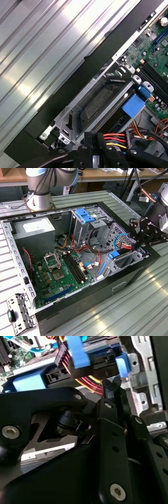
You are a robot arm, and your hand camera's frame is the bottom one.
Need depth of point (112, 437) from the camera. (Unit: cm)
9.0 cm
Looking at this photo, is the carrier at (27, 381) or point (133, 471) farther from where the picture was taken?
The carrier at (27, 381)
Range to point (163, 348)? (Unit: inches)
5.4 in
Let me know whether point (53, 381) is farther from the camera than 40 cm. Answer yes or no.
No
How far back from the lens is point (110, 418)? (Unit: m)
0.114 m
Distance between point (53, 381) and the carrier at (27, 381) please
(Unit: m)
0.022 m
